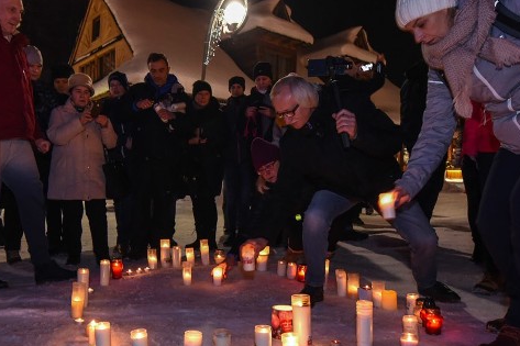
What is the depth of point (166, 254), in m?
5.367
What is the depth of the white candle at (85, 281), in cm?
401.6
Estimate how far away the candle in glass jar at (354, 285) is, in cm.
401.6
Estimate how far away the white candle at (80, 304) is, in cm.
341.8
